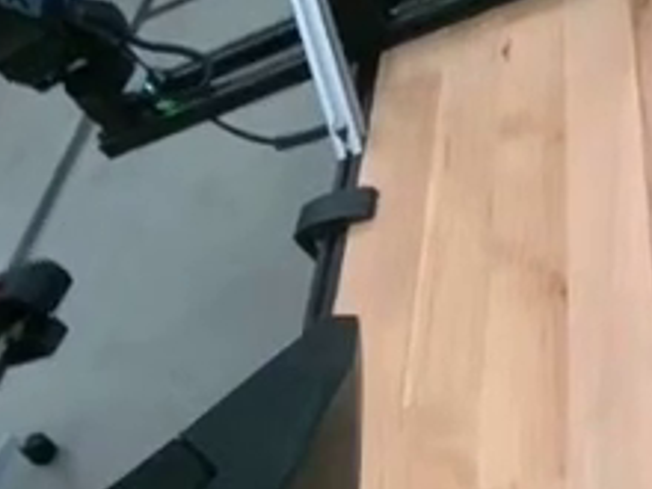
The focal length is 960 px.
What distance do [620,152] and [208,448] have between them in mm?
489

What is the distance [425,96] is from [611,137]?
6.57 inches

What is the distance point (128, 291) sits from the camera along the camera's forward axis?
2371 millimetres

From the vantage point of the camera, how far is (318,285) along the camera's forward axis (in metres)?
0.607

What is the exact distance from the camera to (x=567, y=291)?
48.8 centimetres

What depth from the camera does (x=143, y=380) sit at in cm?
211.5

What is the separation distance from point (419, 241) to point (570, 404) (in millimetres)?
165

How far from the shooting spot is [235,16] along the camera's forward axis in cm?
308.8

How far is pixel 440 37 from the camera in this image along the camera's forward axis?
0.706 metres

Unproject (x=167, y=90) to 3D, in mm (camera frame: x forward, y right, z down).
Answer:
(853, -135, -135)

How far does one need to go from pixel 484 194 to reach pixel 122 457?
1.565 meters

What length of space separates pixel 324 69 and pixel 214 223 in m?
1.696

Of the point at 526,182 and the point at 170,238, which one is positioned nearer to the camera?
the point at 526,182

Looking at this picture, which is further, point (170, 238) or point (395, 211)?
point (170, 238)

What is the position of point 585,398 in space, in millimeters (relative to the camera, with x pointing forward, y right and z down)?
(443, 122, 72)

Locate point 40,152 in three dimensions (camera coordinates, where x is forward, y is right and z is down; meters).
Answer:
(3.186, -0.901, -0.298)

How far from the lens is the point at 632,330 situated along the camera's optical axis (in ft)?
1.480

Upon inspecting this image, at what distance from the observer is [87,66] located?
2.687ft

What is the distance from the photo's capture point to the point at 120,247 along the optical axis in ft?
8.304

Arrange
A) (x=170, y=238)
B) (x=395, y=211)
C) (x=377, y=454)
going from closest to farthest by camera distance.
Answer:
(x=377, y=454) < (x=395, y=211) < (x=170, y=238)

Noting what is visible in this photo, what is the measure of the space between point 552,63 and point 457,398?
0.246 meters

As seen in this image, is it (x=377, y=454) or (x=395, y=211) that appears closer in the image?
(x=377, y=454)

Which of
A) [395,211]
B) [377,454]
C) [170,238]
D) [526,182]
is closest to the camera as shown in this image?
[377,454]
